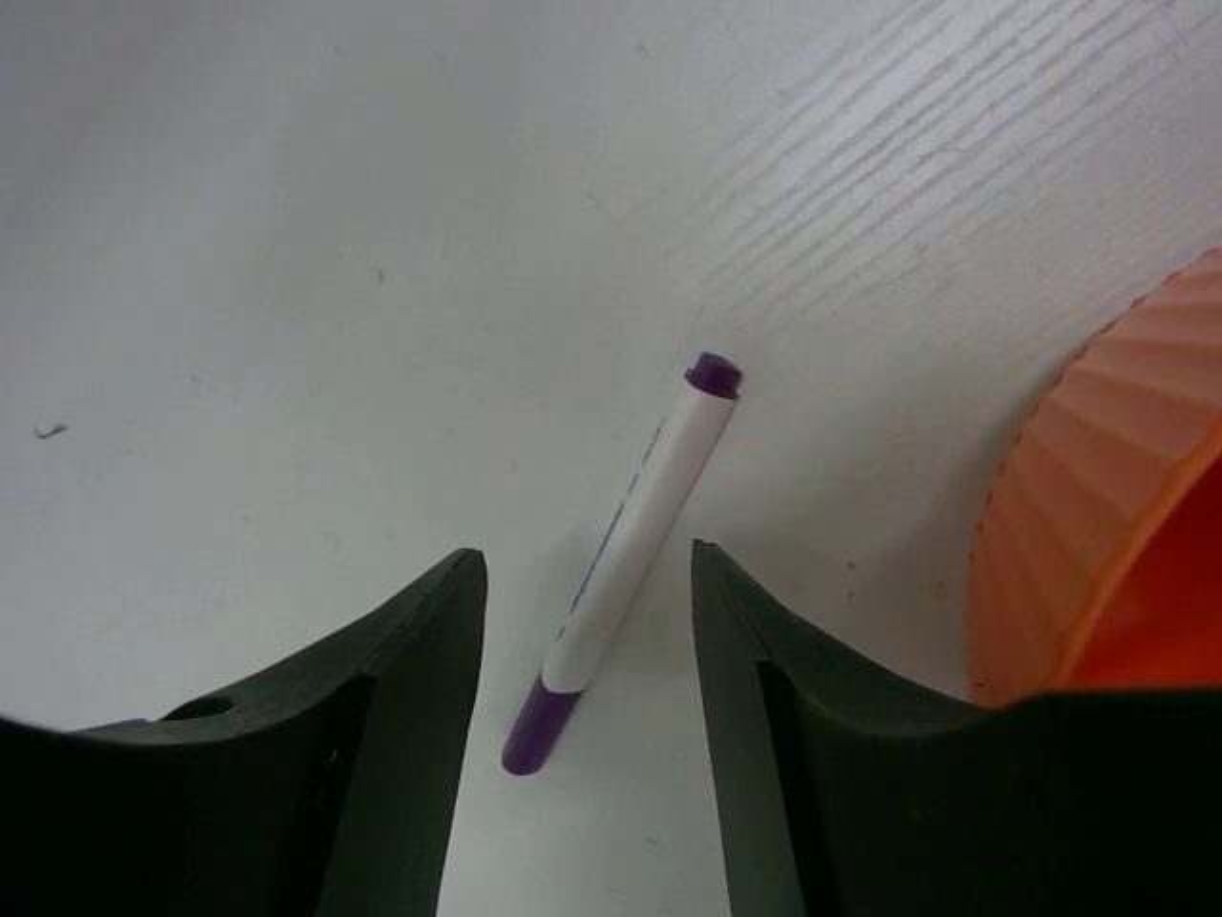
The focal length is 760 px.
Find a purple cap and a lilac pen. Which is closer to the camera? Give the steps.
Purple cap: pixel (545, 711), depth ~ 19.9 cm
Lilac pen: pixel (680, 447), depth ~ 17.8 cm
Compare the depths: 17.8 < 19.9
Closer to the camera: lilac pen
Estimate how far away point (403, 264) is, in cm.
19.6
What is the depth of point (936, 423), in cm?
15.8
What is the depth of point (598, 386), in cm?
18.3
